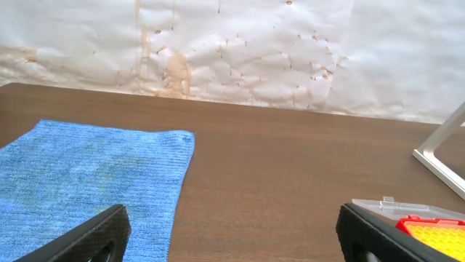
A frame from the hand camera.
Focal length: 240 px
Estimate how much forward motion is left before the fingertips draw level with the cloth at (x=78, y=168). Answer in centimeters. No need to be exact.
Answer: Approx. 20 cm
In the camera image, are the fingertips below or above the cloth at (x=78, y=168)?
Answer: Below
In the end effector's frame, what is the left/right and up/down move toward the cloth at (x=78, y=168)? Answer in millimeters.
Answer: Left 238 mm, then down 130 mm
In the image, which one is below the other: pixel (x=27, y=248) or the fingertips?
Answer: Pixel (x=27, y=248)
